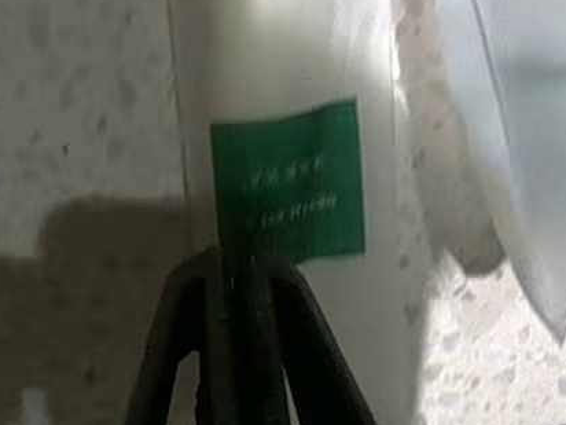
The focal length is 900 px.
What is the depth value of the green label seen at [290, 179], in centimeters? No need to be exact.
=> 16 cm
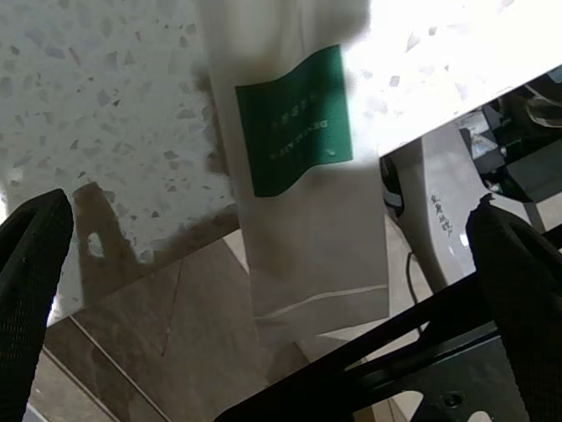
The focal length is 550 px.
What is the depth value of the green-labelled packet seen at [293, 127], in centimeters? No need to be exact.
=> 13 cm
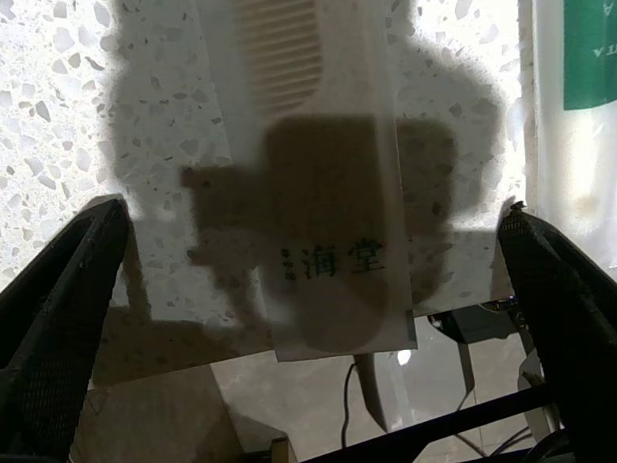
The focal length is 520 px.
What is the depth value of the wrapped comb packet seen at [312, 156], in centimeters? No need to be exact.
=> 12 cm
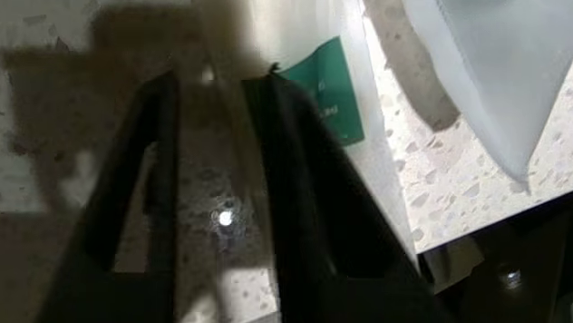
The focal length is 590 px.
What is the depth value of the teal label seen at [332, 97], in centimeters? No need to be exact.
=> 15 cm
